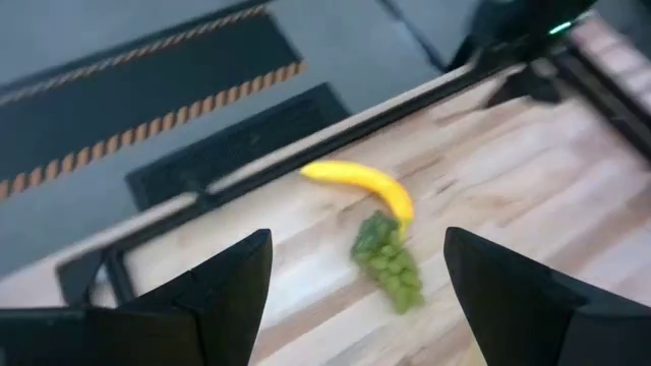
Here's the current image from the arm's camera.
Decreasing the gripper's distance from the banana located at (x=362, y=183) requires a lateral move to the right.
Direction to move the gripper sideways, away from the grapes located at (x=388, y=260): left.
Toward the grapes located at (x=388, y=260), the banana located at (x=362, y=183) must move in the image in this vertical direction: down.
